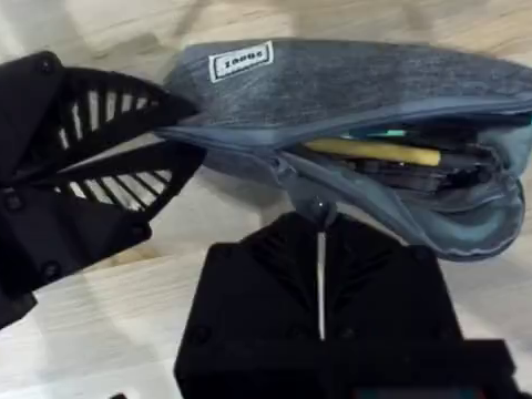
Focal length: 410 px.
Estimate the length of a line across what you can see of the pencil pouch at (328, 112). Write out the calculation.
Physical span ≈ 22.1 cm
Endpoints: (176, 65), (520, 173)
Span in the image = √((520 - 176)² + (173 - 65)²) = 361 px
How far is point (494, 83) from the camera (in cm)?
21.9
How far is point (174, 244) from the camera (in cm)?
30.5
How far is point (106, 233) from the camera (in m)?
0.170
